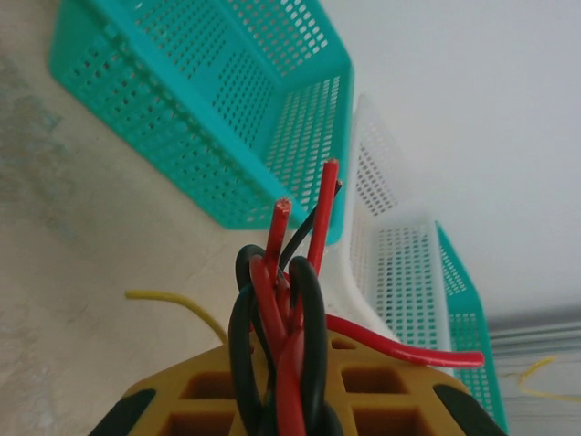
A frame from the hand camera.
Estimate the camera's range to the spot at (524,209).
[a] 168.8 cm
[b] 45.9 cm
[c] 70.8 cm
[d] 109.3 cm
[c]
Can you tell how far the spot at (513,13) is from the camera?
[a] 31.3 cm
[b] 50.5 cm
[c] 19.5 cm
[b]
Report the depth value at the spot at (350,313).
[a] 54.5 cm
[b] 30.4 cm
[b]
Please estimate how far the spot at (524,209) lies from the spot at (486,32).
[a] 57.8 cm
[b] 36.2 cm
[b]
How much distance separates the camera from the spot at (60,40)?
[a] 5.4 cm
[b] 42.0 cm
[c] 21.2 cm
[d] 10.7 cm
[c]
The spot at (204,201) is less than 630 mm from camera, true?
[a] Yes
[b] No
[a]
